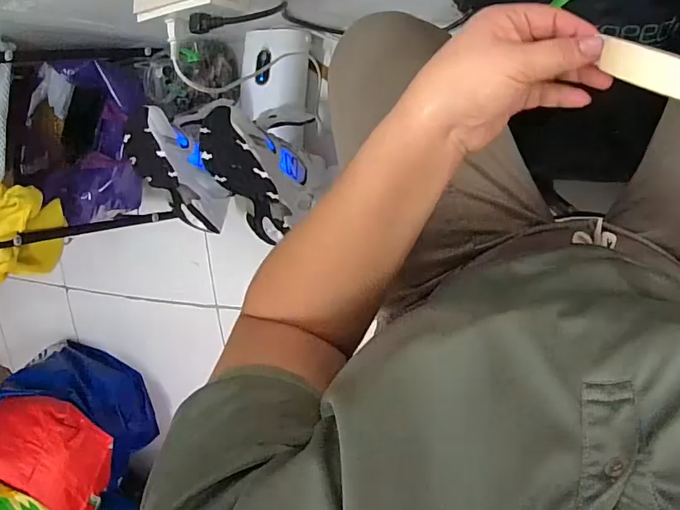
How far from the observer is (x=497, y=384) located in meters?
0.215

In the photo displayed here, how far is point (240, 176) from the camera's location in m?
0.673

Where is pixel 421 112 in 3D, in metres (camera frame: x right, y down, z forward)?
(0.042, -0.076, 0.261)

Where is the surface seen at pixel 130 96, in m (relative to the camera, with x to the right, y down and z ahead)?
(-0.390, -0.262, 0.828)

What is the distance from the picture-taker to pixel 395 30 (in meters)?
0.433

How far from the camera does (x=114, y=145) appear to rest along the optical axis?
823 millimetres

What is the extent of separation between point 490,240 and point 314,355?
0.204 metres

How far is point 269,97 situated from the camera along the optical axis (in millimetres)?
797

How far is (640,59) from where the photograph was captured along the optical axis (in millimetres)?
195

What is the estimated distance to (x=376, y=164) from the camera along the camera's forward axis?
28.2 cm

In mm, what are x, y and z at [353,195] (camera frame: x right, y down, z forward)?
(8, -34, 294)

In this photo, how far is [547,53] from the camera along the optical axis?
0.782ft

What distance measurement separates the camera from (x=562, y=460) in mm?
190
